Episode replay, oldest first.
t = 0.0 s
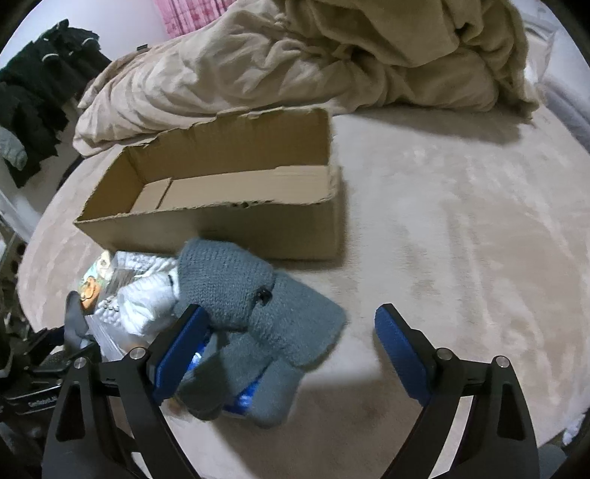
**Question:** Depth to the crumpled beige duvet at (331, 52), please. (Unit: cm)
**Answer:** 27.0 centimeters

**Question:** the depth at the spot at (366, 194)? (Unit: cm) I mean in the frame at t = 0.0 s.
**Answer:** 20.4 centimeters

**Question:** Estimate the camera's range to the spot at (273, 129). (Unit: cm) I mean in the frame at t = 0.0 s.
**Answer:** 20.4 centimeters

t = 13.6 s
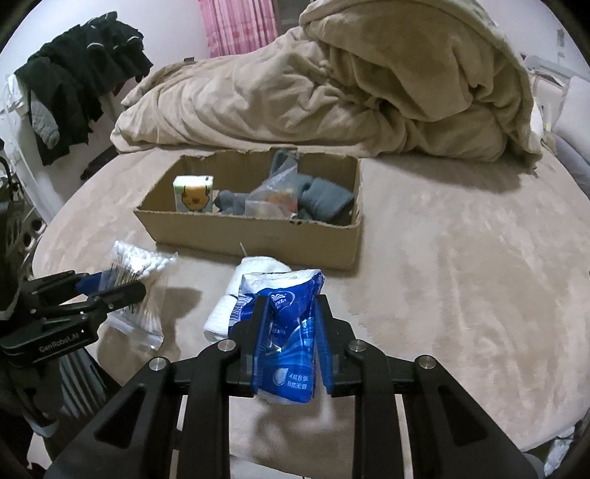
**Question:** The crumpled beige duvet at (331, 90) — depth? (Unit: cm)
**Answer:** 34.4 centimeters

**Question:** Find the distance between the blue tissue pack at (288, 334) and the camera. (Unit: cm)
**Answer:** 10.8 centimeters

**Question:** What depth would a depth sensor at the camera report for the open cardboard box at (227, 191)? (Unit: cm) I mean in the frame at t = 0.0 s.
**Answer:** 23.1 centimeters

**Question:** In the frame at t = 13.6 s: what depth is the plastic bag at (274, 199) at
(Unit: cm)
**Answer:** 22.8 centimeters

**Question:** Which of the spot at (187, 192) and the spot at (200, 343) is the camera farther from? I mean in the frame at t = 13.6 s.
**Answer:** the spot at (187, 192)

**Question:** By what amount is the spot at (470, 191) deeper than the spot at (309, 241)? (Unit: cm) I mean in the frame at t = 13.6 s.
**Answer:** 9.6 centimeters

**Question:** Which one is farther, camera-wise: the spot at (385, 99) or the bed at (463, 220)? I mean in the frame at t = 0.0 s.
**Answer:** the spot at (385, 99)

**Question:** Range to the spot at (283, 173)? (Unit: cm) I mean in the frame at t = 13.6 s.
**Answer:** 22.5 centimeters

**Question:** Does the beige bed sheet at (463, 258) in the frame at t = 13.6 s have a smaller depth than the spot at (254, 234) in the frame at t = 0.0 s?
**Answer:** no

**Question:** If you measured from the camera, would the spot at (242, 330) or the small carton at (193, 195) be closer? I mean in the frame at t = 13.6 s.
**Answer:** the spot at (242, 330)

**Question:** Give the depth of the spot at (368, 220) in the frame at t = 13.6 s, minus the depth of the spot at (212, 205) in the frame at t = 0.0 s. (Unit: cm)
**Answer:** 15.1 centimeters

